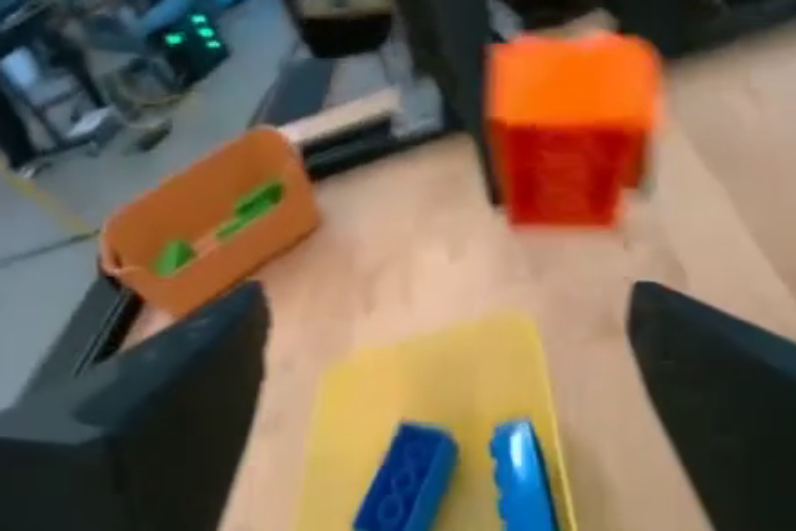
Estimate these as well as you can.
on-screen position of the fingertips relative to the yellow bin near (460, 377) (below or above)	above
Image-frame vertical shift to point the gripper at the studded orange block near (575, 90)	up
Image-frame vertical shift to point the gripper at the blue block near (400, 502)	down
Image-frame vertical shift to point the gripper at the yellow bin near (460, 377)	down
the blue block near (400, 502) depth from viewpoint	302 mm
